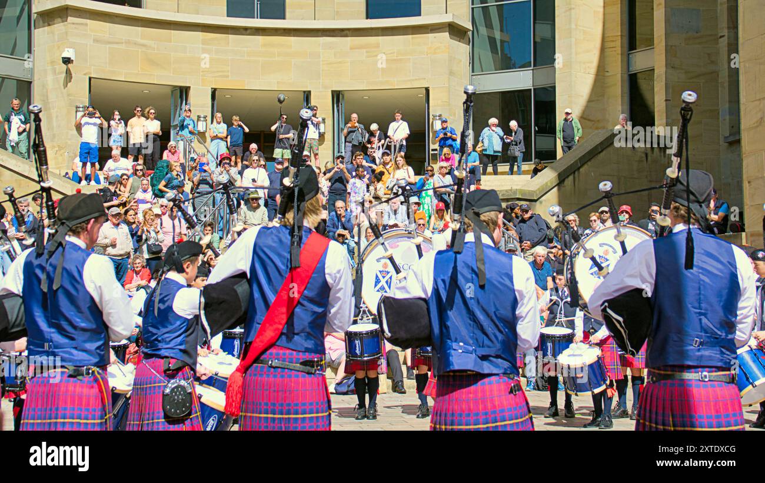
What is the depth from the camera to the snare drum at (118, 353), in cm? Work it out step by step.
Edges: (123, 339), (123, 364)
Actual span across the line of sight ≈ 23.2 cm
Apparent span = 364 - 339 = 25 px
Focal length ≈ 930 px
Depth = focal length * actual span / apparent span = 930 * 23.2 / 25 = 863.0 cm
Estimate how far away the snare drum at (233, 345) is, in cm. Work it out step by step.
Edges: (238, 328), (238, 358)
Actual span across the line of sight ≈ 36.6 cm
Apparent span = 358 - 328 = 30 px
Depth = focal length * actual span / apparent span = 930 * 36.6 / 30 = 1134.6 cm
